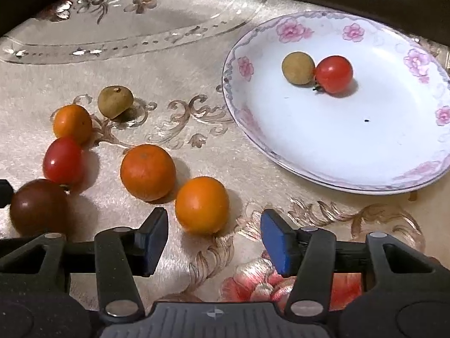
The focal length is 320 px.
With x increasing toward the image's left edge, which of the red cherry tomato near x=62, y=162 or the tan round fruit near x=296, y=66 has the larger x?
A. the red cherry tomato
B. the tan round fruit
A.
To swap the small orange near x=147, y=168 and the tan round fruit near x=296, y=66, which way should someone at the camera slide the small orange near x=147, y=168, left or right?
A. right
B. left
A.
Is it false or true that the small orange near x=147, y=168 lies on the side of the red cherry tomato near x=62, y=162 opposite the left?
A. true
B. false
A.
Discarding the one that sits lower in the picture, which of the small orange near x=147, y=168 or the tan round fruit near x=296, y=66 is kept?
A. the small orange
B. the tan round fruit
B.
